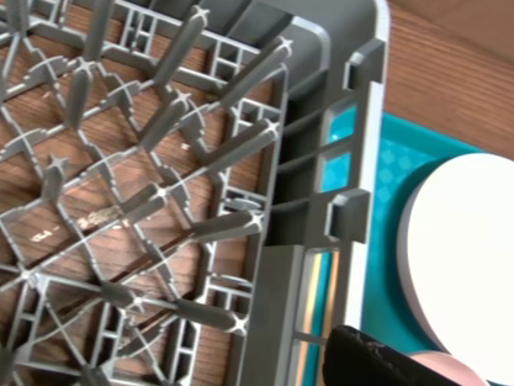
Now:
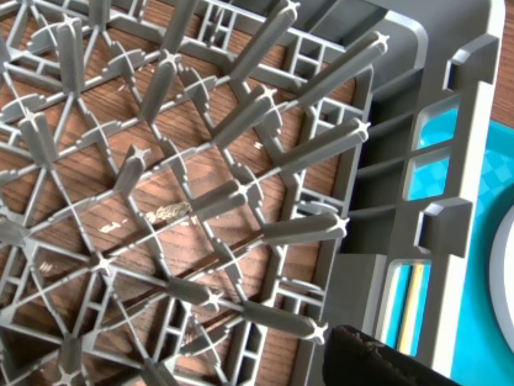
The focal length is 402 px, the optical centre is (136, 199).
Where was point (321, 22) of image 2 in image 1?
[236, 27]
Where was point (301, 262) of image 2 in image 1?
[231, 256]
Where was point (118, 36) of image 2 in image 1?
[41, 43]
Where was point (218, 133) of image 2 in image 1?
[144, 137]
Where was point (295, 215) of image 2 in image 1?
[221, 212]
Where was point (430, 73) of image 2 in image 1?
[333, 74]
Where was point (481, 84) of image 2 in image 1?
[372, 84]
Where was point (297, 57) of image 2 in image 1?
[217, 60]
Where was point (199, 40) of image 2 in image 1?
[121, 45]
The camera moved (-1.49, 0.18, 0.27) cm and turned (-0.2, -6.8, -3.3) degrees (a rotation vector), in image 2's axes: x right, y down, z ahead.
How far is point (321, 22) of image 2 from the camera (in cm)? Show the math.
In image 1: (236, 27)
Lens distortion: small
Corrected for the turn = (236, 27) rotated by (0.2, 6.8, 3.3) degrees = (299, 26)
Disparity in x = 299 - 321 = -22 px
Pixels from centre = 299 - 136 = 163 px
Depth = (focal length * move right - pixels from centre * move ahead) / disparity = (402 * (-1.49) - 163 * 0.27) / (-22) = (-598.98 - 44.01) / (-22) = -642.99 / (-22) = 29.2 cm
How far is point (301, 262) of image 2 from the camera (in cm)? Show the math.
In image 1: (231, 256)
Lens distortion: small
Corrected for the turn = (231, 256) rotated by (0.2, 6.8, 3.3) degrees = (279, 264)
Disparity in x = 279 - 301 = -22 px
Pixels from centre = 279 - 136 = 143 px
Depth = (focal length * move right - pixels from centre * move ahead) / disparity = (402 * (-1.49) - 143 * 0.27) / (-22) = (-598.98 - 38.61) / (-22) = -637.59 / (-22) = 29.0 cm
